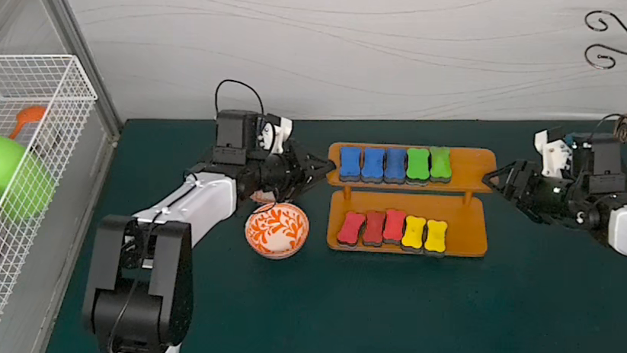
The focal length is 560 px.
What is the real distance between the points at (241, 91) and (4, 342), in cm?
54.9
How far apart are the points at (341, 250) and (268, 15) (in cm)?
46.7
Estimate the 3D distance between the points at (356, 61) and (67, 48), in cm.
56.0
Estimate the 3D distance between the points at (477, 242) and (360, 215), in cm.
22.2
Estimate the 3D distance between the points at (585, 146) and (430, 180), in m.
0.26
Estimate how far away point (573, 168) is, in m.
0.79
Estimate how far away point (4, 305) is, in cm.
61.3
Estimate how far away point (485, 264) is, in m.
1.02
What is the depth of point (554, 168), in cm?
87.5
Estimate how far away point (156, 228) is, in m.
0.59
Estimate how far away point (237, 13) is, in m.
1.06
